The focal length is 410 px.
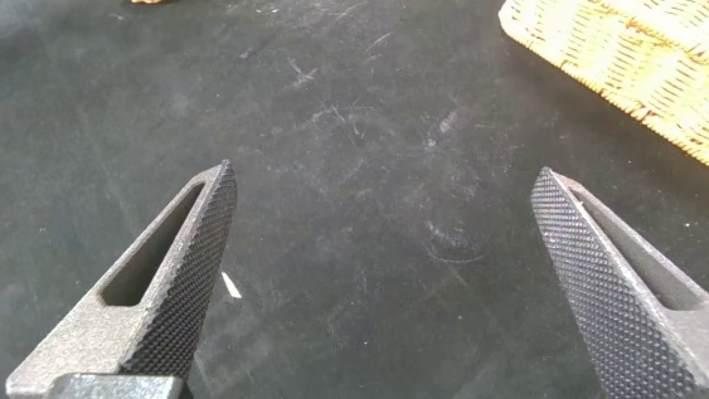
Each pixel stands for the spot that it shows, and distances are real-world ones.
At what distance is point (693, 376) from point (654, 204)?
0.667 ft

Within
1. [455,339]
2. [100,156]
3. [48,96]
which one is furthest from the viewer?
[48,96]

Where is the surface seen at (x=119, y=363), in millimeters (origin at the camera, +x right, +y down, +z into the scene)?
(-42, 29, 71)

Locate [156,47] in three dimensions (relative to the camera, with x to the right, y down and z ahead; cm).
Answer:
(-18.4, -14.2, 37.7)

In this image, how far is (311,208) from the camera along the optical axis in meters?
0.280

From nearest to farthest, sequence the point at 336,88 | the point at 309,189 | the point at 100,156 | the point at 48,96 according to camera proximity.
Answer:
the point at 309,189, the point at 336,88, the point at 100,156, the point at 48,96

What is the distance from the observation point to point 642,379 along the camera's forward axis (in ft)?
0.269

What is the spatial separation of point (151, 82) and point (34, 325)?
21.2cm

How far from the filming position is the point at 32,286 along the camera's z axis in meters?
0.301

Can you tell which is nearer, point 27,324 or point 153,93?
point 27,324

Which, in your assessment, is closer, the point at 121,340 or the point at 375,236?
the point at 121,340

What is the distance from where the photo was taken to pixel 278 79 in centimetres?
33.1

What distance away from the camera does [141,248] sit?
9.4cm

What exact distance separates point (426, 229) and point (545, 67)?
0.145 meters

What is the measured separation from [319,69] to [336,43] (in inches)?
1.12

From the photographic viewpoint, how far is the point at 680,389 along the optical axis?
7.2cm

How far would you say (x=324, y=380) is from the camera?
235mm

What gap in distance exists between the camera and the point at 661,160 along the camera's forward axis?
0.243 meters

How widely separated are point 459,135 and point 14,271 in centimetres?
34.8

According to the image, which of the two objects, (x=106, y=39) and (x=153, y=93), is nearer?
(x=153, y=93)

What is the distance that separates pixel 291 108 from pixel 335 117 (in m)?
0.038

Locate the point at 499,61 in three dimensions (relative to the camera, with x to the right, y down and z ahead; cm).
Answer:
(10.5, -10.0, 29.5)

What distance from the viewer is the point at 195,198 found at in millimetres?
113
